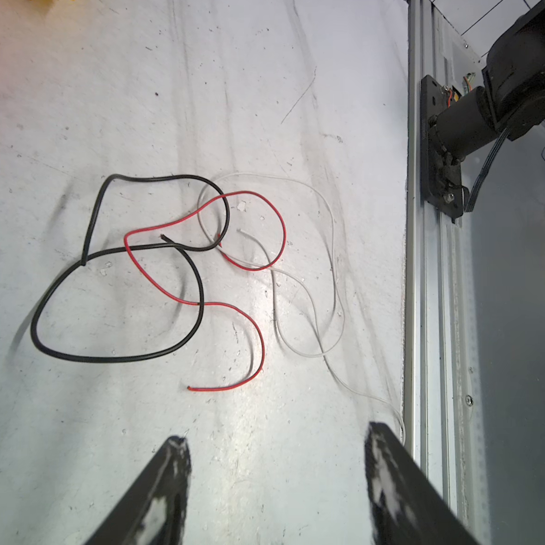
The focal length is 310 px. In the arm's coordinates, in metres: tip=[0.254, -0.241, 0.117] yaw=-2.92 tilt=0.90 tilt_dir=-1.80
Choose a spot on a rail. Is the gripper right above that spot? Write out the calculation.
Rail: at (420, 278)
Spot straight below the gripper: (175, 414)
Gap right in the image ≈ 0.252 m
Gap up in the image ≈ 0.111 m
Image right, in the arm's axes = (cos(yaw), sin(yaw)) = (cos(-2.92), sin(-2.92)) = (-0.976, -0.220)
Image up, in the arm's axes = (-sin(yaw), cos(yaw)) = (0.220, -0.976)
Move = gap right · image right + gap up · image up = 0.252 · (-0.976, -0.220) + 0.111 · (0.220, -0.976) = (-0.222, -0.164) m
Target = tip + move = (0.254, -0.241) + (-0.222, -0.164) = (0.032, -0.405) m
Distance to move = √((-0.222)² + (-0.164)²) = 0.276 m
Lined up (within 0.02 m)? 0.276 ≥ 0.02, so no
